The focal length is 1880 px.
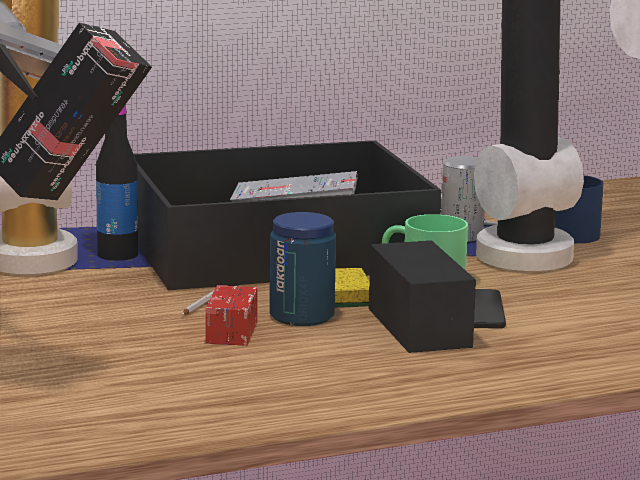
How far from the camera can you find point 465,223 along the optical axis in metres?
2.644

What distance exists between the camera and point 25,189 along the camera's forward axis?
7.335 ft

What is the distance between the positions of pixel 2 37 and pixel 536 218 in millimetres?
858

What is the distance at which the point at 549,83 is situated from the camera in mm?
2681

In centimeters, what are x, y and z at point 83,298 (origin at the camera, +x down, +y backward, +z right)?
(8.0, -257.9, -32.4)

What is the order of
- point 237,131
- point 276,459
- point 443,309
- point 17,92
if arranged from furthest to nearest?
point 237,131, point 17,92, point 443,309, point 276,459

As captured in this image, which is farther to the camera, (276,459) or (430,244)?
(430,244)

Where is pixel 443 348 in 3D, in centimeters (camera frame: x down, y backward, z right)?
(13.9, -240.9, 15.8)

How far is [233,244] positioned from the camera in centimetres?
262.4

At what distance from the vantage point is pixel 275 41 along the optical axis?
3295mm

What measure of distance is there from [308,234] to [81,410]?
16.54 inches

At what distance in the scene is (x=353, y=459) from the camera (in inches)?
141.65

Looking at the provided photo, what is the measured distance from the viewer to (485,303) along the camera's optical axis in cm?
256.4

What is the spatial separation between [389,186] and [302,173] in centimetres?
14.4

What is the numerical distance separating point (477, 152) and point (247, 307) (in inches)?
47.27

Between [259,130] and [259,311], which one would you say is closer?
[259,311]

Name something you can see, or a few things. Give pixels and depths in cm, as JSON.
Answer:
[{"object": "sponge", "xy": [351, 288], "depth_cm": 255.9}]

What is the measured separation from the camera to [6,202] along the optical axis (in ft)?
8.689
